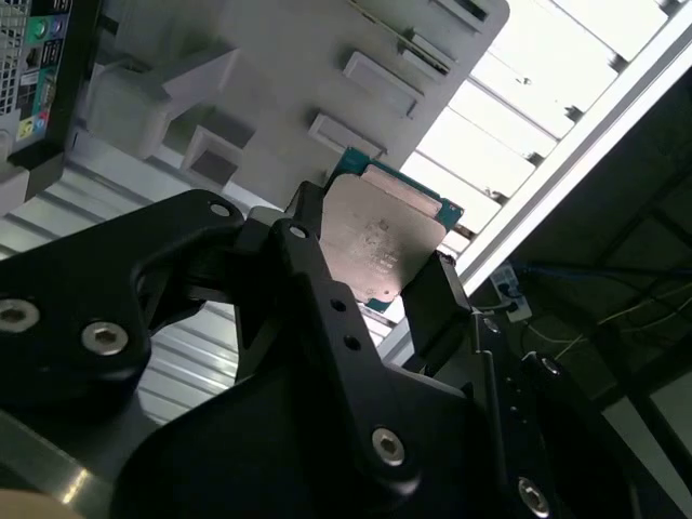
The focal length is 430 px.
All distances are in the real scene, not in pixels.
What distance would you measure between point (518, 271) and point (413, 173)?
3.608 feet

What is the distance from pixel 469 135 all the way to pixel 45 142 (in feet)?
1.038

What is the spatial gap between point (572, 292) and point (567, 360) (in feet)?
1.090

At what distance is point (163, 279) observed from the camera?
0.295 ft

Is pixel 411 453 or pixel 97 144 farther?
pixel 97 144

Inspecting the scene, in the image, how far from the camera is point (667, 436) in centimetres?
102.7

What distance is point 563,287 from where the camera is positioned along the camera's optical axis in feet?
4.414

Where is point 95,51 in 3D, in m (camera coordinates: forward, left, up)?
(0.294, 0.173, 0.143)

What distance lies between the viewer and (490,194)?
347mm

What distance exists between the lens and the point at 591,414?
0.098 metres

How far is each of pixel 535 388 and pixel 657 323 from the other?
166.7 cm

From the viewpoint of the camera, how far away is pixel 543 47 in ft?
0.943

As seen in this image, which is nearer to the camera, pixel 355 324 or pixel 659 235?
pixel 355 324

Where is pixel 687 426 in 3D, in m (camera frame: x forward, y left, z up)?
(1.081, -0.875, -0.432)

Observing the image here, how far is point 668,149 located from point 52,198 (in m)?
1.363

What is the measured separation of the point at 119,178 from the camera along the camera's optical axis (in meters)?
0.351

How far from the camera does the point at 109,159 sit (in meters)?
0.343

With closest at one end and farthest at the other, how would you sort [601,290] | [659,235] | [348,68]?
1. [348,68]
2. [659,235]
3. [601,290]

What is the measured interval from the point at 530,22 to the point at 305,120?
0.540 feet

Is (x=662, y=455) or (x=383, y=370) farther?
(x=662, y=455)

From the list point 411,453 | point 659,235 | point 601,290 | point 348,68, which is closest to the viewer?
point 411,453

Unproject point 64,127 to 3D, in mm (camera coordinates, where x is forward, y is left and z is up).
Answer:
(312, 207, 96)

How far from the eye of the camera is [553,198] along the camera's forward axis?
34.3 cm
